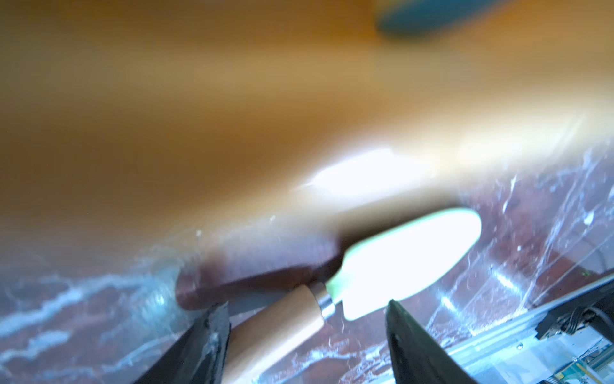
(1) How far away from the fingertips is the loose shovel at (398, 263)?
Solution: Approximately 7 cm
